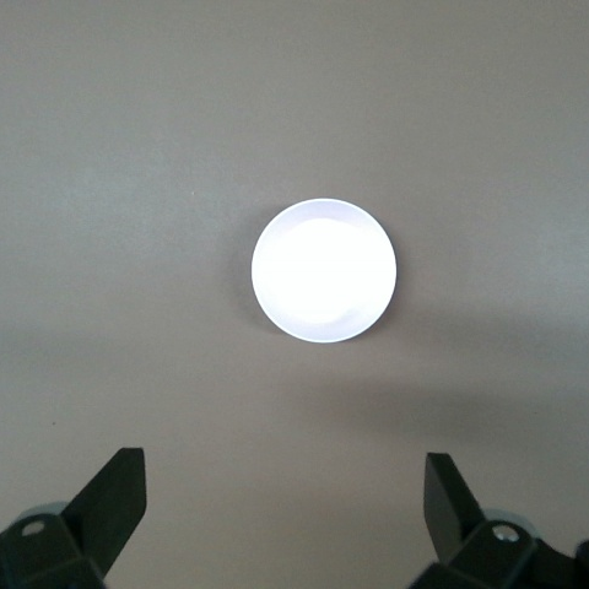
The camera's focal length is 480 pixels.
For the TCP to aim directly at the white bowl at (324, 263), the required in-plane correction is 2 cm right and 7 cm up.
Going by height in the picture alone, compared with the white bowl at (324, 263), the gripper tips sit lower.
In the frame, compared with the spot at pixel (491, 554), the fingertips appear higher.
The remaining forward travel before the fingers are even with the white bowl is 28 cm.
